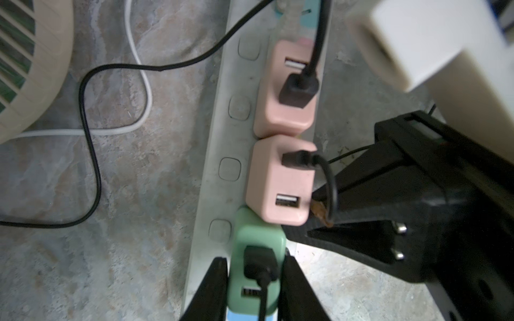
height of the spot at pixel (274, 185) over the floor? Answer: Its height is 7.3 cm.
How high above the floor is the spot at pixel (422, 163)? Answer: Its height is 8.8 cm.
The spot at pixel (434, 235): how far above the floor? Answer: Its height is 8.9 cm.
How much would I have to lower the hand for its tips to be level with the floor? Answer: The tips are 6.5 cm up.
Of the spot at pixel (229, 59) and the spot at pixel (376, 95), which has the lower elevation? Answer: It's the spot at pixel (376, 95).
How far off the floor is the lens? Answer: The camera is at 15.9 cm.
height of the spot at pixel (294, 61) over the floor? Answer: It's 6.9 cm up.
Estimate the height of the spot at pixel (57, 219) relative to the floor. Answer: Its height is 0.0 cm.
